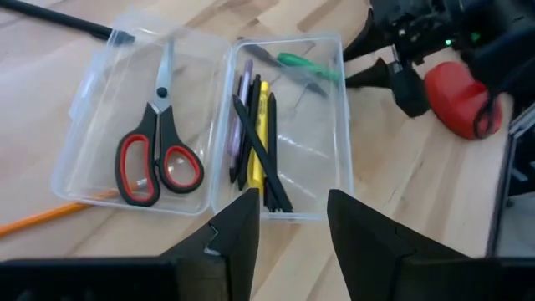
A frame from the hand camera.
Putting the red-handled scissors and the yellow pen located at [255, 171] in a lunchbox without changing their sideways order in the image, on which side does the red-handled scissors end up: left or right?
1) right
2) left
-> 2
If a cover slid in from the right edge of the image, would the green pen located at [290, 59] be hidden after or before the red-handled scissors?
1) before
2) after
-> 1
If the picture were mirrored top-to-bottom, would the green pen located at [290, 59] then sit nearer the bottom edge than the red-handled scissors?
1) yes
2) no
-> 1
